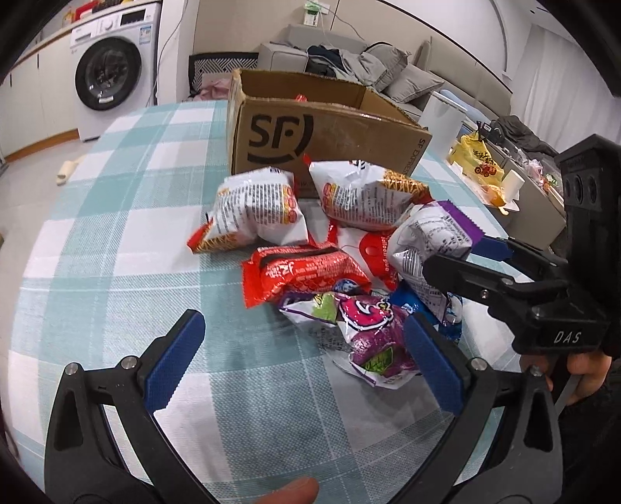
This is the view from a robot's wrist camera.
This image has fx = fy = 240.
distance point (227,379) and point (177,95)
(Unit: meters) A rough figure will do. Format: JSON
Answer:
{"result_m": 1.93}
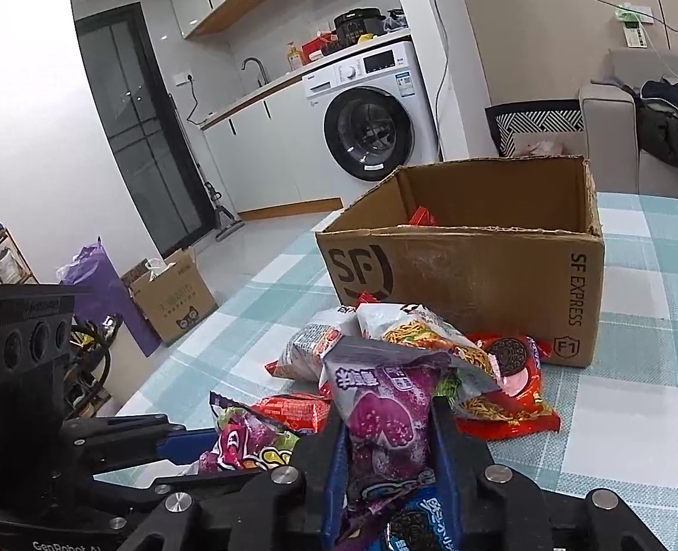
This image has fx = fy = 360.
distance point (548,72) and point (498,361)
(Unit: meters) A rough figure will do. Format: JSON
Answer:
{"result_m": 2.12}
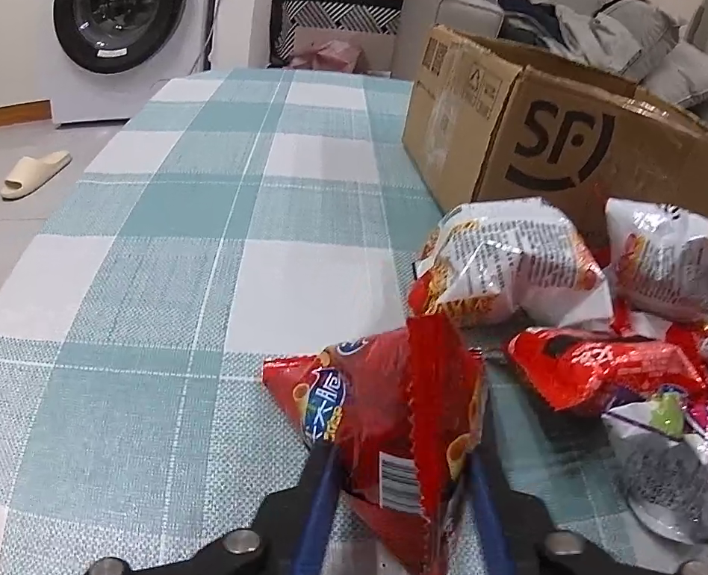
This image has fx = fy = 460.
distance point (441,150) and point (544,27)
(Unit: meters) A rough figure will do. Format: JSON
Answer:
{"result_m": 1.61}
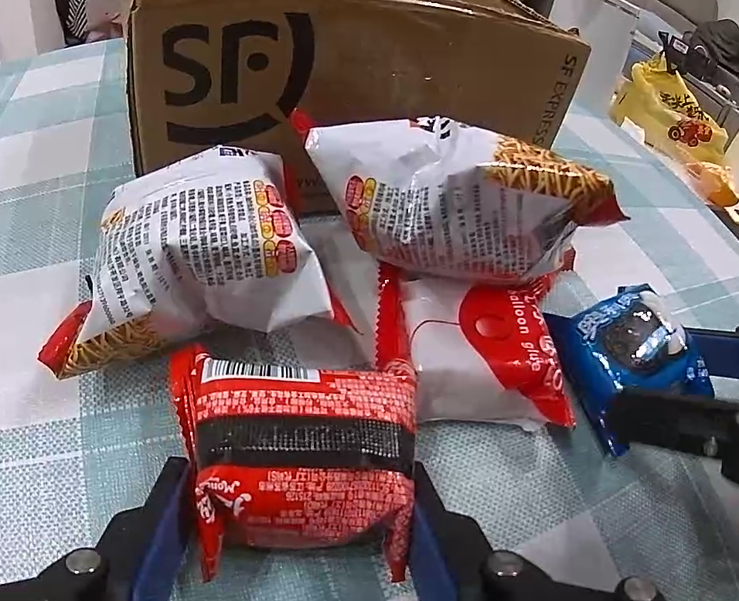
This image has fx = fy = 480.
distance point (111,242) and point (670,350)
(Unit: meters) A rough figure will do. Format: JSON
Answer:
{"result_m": 0.23}
